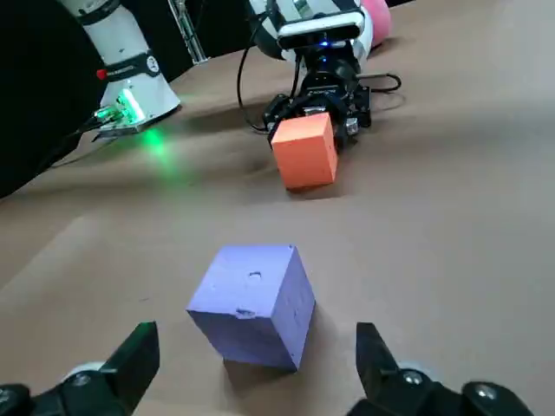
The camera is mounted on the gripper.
Does reaching the orange block at x=303, y=146 mean moving the hand left or right?
right

Along the gripper frame's vertical axis, how far is the orange block at x=303, y=146 from where the gripper points?
9.8 cm up

how far left-right is the purple block at x=251, y=305 relative to the hand
0.7 cm to the left

Tell me how much farther the gripper must advance to line up with the orange block at x=303, y=146.
roughly 22.2 cm

Would the gripper still be short of the purple block at x=251, y=305 after advancing 3 cm in the direction it points?
yep

